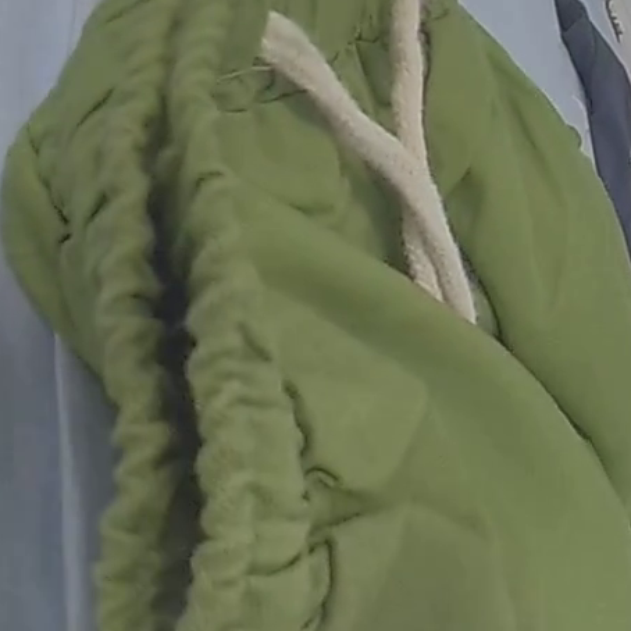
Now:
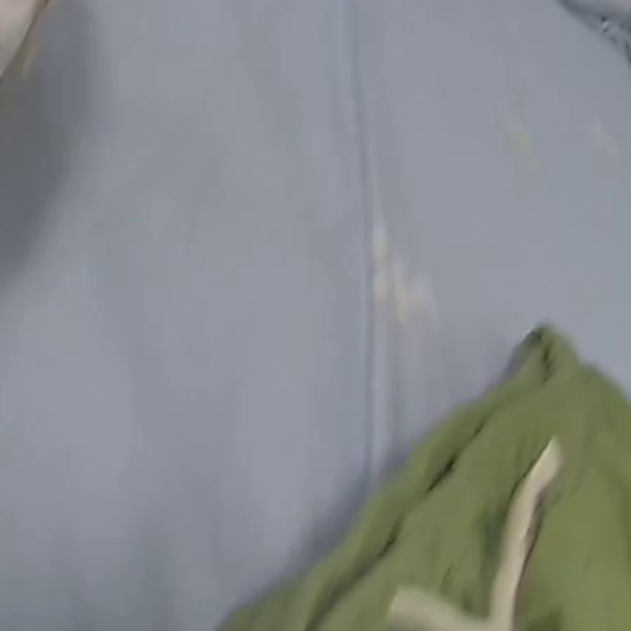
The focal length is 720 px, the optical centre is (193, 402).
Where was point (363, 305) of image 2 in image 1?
out of view
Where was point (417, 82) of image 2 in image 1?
out of view
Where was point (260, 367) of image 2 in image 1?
out of view
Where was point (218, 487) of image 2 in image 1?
out of view
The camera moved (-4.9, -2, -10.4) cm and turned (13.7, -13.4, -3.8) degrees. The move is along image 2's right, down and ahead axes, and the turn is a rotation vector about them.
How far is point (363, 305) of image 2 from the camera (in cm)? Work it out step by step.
Same point in image 1: out of view, so can't triangulate
Depth by eye ~ 25.5 cm
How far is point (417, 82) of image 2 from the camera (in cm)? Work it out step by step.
Same point in image 1: out of view, so can't triangulate
Depth by eye ~ 35.6 cm
